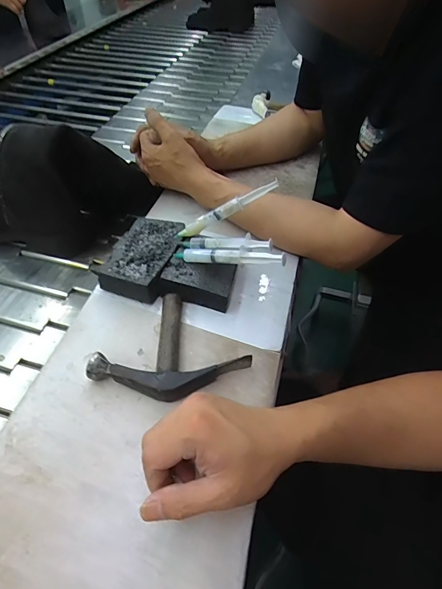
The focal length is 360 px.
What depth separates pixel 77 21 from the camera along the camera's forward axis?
72.18 inches

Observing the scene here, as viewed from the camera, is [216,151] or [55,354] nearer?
[55,354]

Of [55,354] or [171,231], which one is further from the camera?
[171,231]

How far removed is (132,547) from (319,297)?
3.767ft

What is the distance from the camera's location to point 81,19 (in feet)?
6.01

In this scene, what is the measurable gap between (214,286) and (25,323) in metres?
0.27

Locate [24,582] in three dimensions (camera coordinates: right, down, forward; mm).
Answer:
(-151, 222, 279)

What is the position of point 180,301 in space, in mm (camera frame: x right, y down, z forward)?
(-50, 9, 442)

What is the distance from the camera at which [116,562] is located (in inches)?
11.40

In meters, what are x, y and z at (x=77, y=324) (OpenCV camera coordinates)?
(-0.174, 0.036, 0.440)

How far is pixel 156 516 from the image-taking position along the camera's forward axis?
0.27 metres

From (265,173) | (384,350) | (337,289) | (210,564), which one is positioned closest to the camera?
(210,564)

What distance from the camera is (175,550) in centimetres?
29.6

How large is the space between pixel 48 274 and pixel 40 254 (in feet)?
0.16

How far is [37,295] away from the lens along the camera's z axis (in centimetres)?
54.3

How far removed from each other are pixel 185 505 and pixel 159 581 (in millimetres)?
73

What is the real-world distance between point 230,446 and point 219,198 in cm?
36.6

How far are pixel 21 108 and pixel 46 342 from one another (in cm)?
86.7

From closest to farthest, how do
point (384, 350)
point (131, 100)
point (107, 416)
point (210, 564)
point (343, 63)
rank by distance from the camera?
point (210, 564) < point (107, 416) < point (343, 63) < point (384, 350) < point (131, 100)

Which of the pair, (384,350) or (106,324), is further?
(384,350)

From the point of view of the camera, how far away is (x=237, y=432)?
0.935 ft

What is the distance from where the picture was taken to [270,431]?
29.9 cm

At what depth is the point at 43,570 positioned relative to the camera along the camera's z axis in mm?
285
